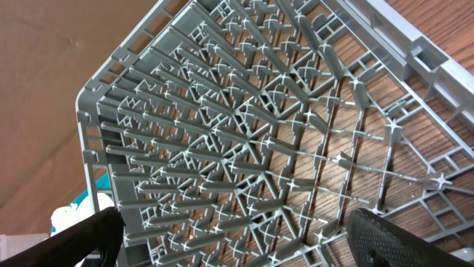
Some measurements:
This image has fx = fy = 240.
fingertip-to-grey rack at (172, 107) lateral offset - 4.9 inches left.
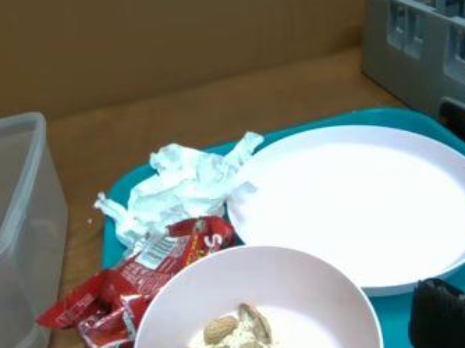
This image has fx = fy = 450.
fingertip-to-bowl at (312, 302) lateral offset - 2.6 inches right.
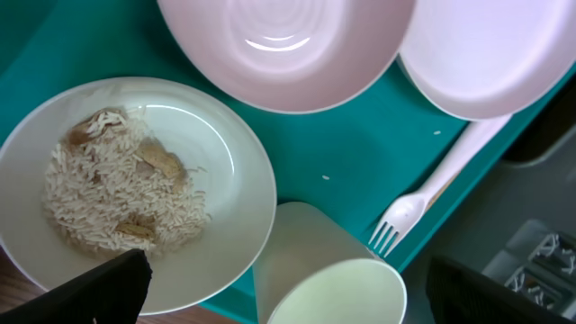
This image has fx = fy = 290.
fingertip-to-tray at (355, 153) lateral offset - 1.9 inches right.
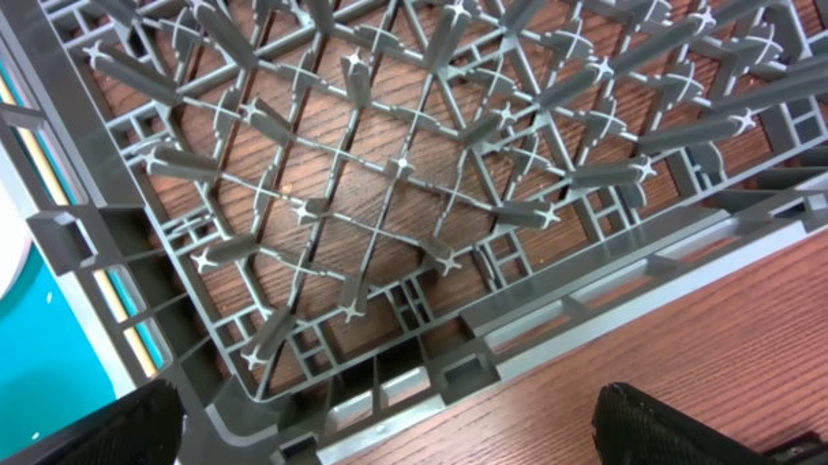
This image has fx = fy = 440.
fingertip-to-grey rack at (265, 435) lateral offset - 2.7 inches left.
